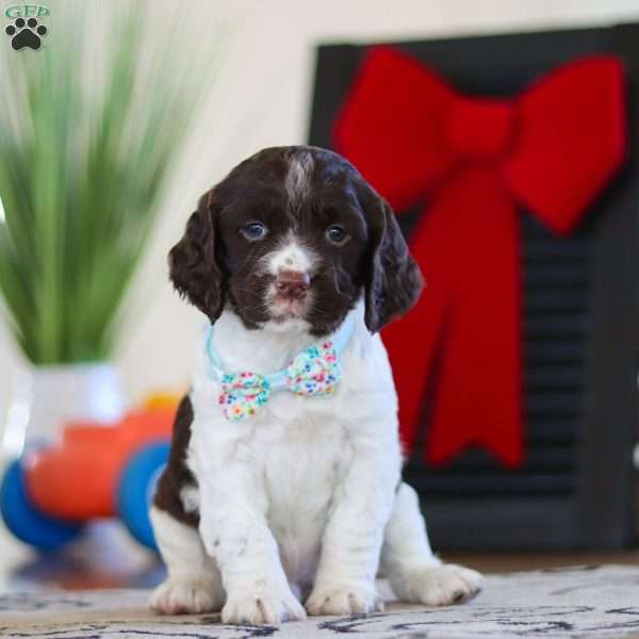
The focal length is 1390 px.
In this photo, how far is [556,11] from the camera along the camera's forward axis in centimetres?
546

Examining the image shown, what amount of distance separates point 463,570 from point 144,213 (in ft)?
7.85

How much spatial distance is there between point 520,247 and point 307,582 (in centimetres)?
132

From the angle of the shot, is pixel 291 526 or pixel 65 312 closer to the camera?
pixel 291 526

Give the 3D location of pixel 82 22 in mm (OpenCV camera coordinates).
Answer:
(-616, -771, 3611)

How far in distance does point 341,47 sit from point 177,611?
1762mm

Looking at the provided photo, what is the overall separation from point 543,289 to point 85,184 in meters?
1.59

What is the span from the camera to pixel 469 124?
126 inches

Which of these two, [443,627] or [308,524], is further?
[308,524]

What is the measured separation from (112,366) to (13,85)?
1.48 m

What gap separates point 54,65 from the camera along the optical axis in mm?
3855

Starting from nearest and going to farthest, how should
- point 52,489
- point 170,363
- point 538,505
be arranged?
point 538,505, point 52,489, point 170,363

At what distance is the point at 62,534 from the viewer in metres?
4.03

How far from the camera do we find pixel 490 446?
126 inches

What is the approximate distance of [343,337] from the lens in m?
2.06

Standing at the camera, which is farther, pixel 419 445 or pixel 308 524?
pixel 419 445

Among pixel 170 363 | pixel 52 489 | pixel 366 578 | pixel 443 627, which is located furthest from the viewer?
pixel 170 363

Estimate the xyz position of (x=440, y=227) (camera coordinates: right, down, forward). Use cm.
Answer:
(28, -21, 324)

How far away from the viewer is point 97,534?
14.1ft

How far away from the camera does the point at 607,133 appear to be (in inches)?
125

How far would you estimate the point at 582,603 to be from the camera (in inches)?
80.8

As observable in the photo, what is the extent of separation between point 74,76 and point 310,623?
8.13 ft

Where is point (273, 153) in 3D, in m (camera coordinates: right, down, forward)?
(-0.07, -0.24, 1.99)
